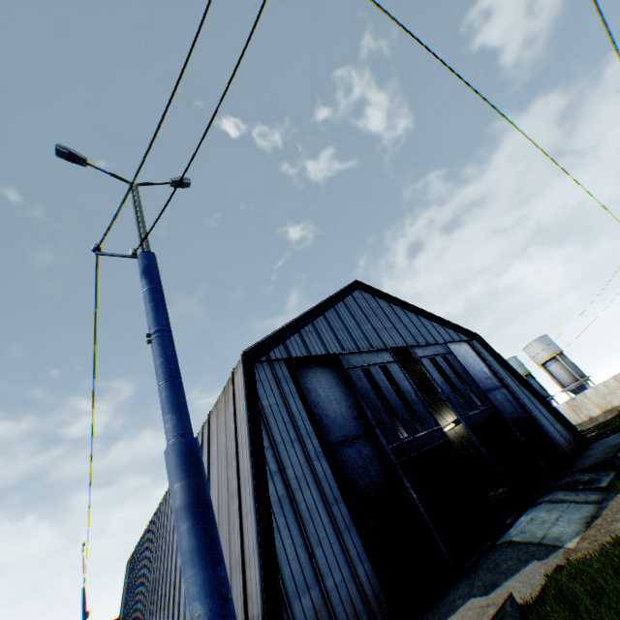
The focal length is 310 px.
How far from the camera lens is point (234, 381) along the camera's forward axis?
14586 mm

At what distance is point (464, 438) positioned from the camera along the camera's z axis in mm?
30531

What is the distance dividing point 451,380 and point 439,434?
5429 millimetres

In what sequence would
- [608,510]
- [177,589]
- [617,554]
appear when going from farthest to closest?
[177,589] > [608,510] > [617,554]

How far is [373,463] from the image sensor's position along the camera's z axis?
569 inches

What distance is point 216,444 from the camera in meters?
15.4

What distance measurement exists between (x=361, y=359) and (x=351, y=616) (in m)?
11.0

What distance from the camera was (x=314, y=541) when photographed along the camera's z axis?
34.7 ft

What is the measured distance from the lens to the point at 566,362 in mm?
46062

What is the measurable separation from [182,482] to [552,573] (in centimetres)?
1307

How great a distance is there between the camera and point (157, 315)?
11.9 ft

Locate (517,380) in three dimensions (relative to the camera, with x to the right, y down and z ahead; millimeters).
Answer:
(17480, 5908, 26078)

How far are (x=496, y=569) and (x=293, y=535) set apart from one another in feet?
24.7

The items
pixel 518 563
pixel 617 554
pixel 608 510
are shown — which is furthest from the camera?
pixel 608 510

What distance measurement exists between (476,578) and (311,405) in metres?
8.62

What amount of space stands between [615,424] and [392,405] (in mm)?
28989

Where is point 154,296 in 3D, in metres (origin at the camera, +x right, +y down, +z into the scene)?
(-1.89, -0.16, 3.78)

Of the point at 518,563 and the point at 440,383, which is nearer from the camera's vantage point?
the point at 518,563

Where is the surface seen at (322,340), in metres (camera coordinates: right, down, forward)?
(0.70, 1.77, 18.03)

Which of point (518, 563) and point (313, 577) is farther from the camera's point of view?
point (518, 563)

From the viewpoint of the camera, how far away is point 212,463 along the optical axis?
15.4m

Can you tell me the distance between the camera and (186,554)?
2.31 metres

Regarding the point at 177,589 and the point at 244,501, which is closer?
the point at 244,501
